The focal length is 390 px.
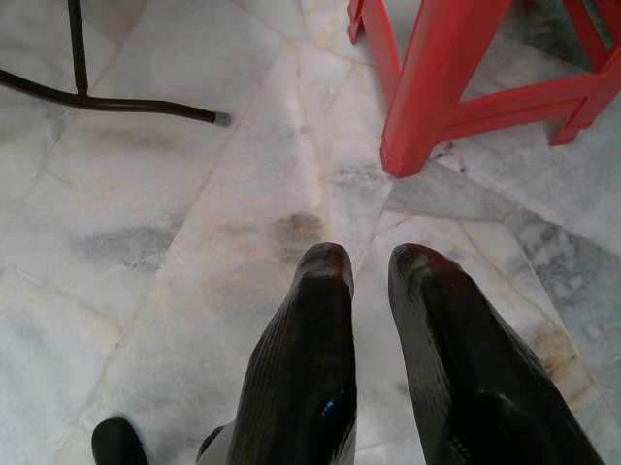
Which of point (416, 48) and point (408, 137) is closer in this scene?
point (416, 48)

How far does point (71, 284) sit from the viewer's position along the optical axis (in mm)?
717

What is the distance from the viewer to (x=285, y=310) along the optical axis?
7.0 cm

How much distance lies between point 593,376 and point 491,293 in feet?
0.655

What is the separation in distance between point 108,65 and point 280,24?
0.386m

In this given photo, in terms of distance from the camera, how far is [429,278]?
74mm

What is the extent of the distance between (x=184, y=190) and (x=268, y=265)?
221 millimetres

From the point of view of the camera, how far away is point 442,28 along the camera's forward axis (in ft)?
1.343

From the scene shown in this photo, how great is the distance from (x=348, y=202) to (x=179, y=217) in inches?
12.41

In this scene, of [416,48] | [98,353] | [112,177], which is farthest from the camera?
[112,177]

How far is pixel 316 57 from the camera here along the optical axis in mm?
790

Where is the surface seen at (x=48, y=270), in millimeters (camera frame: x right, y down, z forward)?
(-496, 78, 729)

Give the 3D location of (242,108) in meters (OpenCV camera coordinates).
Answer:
(-0.139, -0.242, 0.778)

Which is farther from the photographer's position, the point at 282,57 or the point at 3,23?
the point at 3,23

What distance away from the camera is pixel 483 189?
0.705m

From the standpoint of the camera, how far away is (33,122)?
32.26 inches

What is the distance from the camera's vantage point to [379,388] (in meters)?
0.639

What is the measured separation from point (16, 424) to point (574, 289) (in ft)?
3.209

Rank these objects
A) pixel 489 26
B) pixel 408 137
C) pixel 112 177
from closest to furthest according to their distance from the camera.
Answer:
pixel 489 26, pixel 408 137, pixel 112 177

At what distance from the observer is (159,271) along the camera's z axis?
27.85 inches

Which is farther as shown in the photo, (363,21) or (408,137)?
(363,21)

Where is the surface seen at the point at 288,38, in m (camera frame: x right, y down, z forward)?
(-0.049, -0.398, 0.809)

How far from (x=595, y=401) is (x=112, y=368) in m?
0.799
